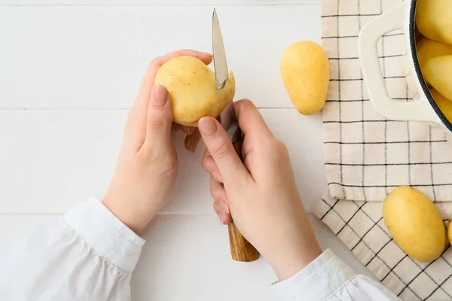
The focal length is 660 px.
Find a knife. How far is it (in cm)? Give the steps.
Position in the image: (234, 135)
Edge pixels: (214, 9), (243, 259)
Apparent size = √((243 − 214)² + (259 − 9)²) = 252 px
Physical size ≈ 21.1 cm
Depth = focal length × physical size / apparent size = 660 × 21.1 / 252 = 55.3 cm
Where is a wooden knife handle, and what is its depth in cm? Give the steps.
Position in the image: (235, 235)
Edge pixels: (238, 130), (241, 261)
Apparent size = √((241 − 238)² + (261 − 130)²) = 131 px
Physical size ≈ 11.0 cm
Depth = focal length × physical size / apparent size = 660 × 11.0 / 131 = 55.4 cm
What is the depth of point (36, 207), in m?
0.577
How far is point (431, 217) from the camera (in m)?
0.533
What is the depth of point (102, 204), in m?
0.551
